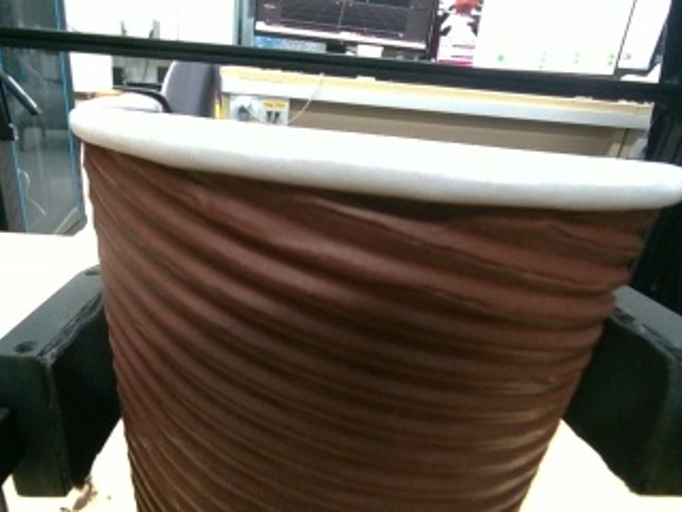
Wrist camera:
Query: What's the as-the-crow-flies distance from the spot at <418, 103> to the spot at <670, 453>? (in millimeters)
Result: Around 1368mm
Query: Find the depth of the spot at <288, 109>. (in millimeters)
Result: Around 1329mm
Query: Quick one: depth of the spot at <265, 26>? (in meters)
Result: Around 1.542m
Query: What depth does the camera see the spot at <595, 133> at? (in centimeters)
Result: Around 144.3cm
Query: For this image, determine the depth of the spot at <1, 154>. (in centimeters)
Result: Around 120.0cm
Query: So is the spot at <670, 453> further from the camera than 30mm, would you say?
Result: Yes
